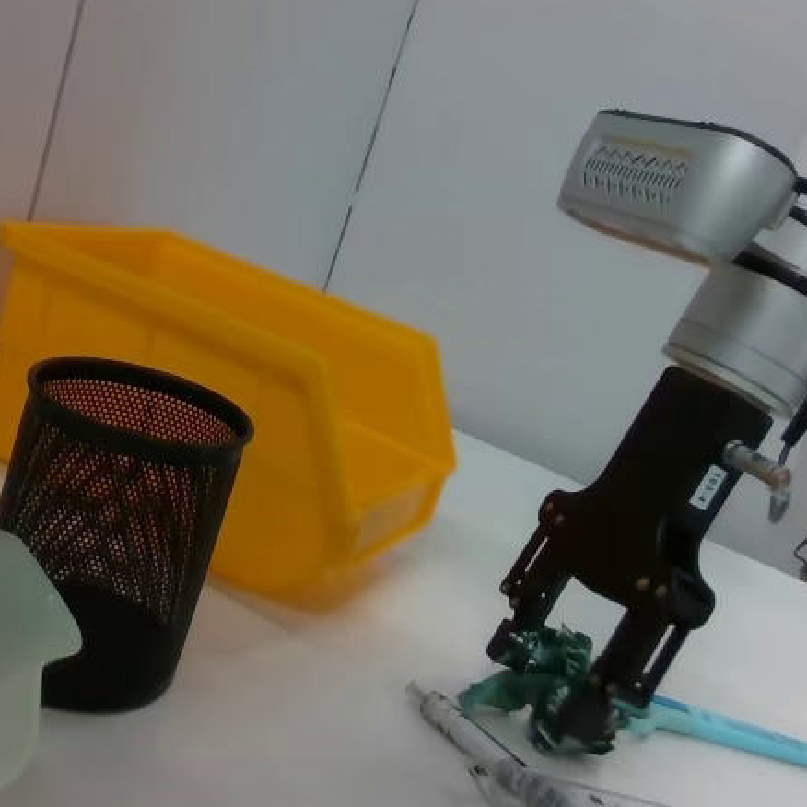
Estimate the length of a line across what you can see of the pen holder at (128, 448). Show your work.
Actual span: about 12.7 cm
Edges: (70, 708), (148, 369)
Span in pixels = sqrt((148 - 70)^2 + (708 - 369)^2) = 348 px
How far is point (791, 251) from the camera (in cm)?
40.9
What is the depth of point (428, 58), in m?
0.91
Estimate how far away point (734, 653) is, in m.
0.63
